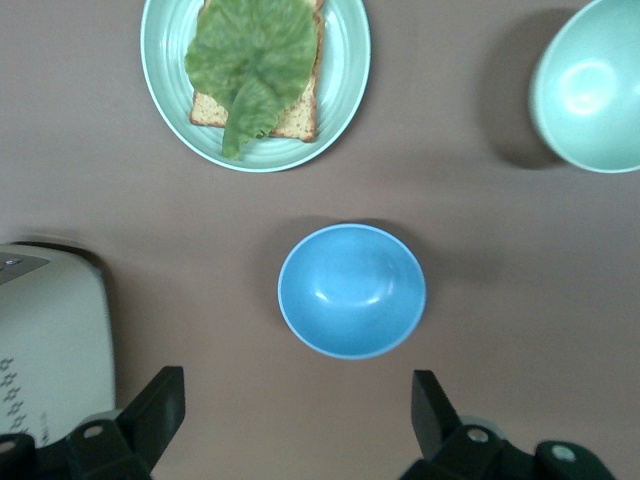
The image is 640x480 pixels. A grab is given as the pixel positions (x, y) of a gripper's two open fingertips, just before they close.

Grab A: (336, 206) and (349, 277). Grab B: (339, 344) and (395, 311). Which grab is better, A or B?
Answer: A

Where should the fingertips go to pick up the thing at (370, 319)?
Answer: [[350, 282], [430, 282]]

